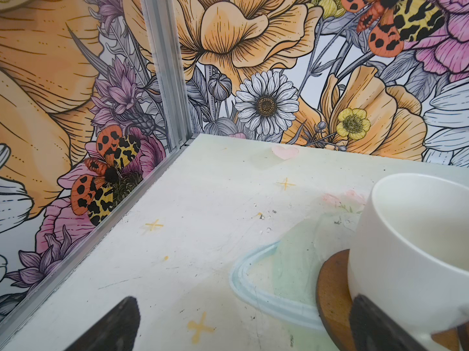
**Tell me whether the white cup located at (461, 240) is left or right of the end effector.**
right

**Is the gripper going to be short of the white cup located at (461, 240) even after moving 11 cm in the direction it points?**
nope

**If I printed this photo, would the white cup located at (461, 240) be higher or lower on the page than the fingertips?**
higher

